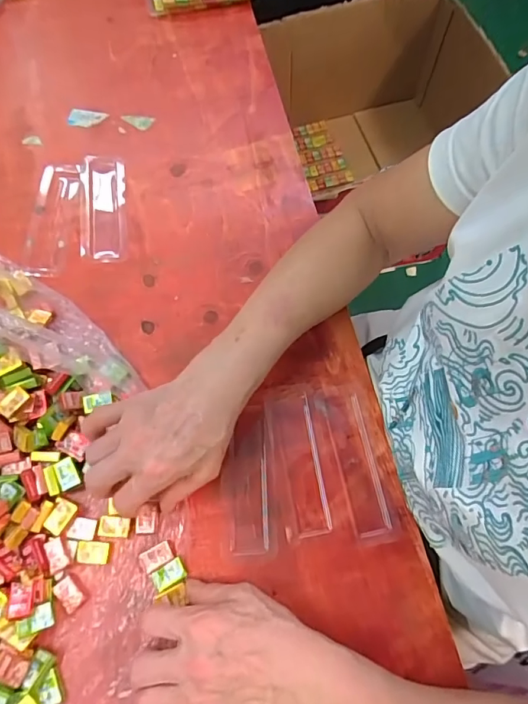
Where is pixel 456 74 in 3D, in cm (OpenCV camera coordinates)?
(44.3, -64.0, 104.7)

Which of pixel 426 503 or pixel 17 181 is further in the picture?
pixel 17 181

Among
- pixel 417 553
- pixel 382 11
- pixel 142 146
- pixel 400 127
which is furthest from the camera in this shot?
pixel 400 127

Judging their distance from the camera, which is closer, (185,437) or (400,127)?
(185,437)

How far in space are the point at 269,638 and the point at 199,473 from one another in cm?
12.3

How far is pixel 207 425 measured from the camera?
0.36 metres

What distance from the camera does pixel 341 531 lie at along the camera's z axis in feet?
1.29

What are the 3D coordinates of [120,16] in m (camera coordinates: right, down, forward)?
(-0.188, -0.438, 0.606)

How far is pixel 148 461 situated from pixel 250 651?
0.14 m

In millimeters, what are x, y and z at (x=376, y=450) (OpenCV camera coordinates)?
(103, 90, 422)

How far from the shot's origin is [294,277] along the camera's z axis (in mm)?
388

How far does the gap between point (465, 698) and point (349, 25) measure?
1.09 m

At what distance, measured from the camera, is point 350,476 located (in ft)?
1.36

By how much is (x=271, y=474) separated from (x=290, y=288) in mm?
168

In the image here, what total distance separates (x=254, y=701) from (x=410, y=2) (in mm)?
1165

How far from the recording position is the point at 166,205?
0.51 metres

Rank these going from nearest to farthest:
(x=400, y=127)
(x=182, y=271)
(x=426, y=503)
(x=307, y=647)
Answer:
(x=307, y=647), (x=426, y=503), (x=182, y=271), (x=400, y=127)

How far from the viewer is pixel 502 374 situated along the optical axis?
0.27 metres

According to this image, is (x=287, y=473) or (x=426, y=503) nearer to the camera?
(x=426, y=503)

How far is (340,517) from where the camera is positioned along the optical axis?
1.307 feet

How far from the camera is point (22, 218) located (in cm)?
50.4

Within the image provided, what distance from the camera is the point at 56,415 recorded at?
413mm

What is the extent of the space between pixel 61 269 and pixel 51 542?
0.860 feet
